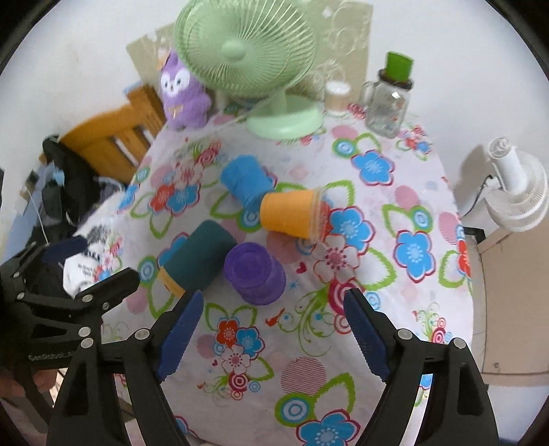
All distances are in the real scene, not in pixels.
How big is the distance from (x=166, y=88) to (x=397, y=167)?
0.551 metres

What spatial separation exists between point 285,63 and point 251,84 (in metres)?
0.067

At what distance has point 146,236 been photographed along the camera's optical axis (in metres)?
0.353

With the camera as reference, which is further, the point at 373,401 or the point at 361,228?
the point at 361,228

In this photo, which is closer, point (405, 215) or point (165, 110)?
point (405, 215)

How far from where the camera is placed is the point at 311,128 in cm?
40.5

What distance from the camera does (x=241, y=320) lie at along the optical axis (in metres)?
0.273

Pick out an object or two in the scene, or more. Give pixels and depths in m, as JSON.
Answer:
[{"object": "orange cup", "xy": [291, 214], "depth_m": 0.264}, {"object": "blue cup", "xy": [245, 184], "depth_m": 0.301}]

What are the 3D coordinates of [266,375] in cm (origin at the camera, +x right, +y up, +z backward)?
(-0.9, -18.7, -23.6)

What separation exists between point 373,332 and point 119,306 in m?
0.404

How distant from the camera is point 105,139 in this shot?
22.36 inches

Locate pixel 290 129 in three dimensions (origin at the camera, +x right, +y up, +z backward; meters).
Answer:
(0.037, 0.219, -0.401)

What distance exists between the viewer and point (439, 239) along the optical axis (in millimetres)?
277

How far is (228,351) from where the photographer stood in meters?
0.256

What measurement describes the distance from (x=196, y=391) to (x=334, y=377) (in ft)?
0.647

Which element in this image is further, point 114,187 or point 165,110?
point 114,187

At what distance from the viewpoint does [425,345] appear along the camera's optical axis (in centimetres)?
6.1

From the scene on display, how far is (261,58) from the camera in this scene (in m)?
0.215
